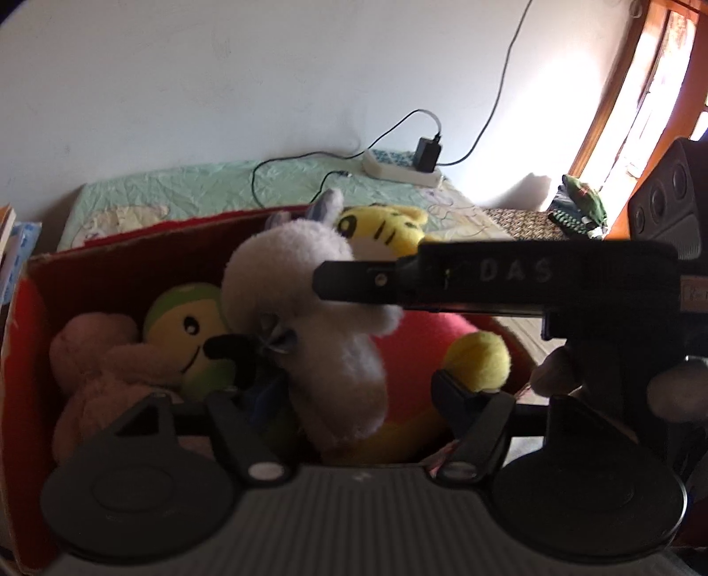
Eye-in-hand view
Which object has the greater depth, the pale pink plush at [98, 368] or the power strip at [398, 171]?
Answer:
the power strip
Roughly how far is the spot at [310, 310] from pixel [309, 486] in the actual scene?
Answer:
9.5 cm
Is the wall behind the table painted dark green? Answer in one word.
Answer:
No.
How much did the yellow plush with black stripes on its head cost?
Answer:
The photo can't show what that plush toy cost.
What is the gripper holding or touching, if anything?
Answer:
The gripper appears to be holding a fluffy pale grey plush toy.
The pale pink plush at [98, 368] to the power strip at [398, 171], how far?
Answer:
60.9 cm
At what distance from the camera does the spot at [310, 310] appear?
Answer:
14.4 cm
